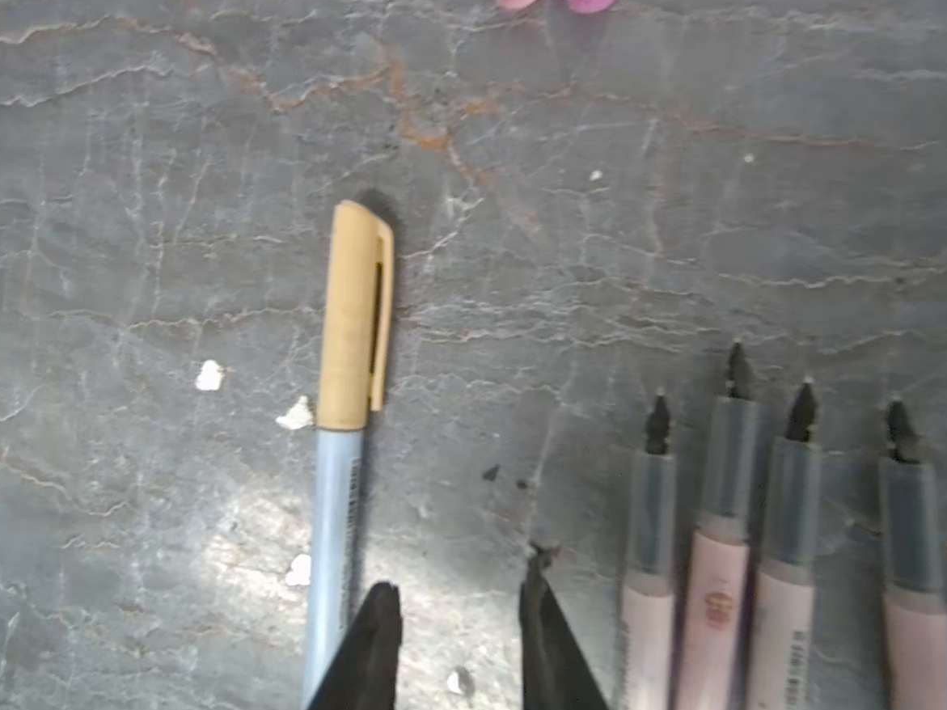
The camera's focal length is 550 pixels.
> In the end effector's frame, what displacement reaches the tan cap near (357, 315)?
A) left: 0.025 metres; up: 0.021 metres; forward: 0.067 metres
B) left: 0.025 metres; down: 0.021 metres; forward: 0.067 metres
C) right: 0.025 metres; up: 0.021 metres; forward: 0.067 metres
D) right: 0.025 metres; down: 0.021 metres; forward: 0.067 metres
A
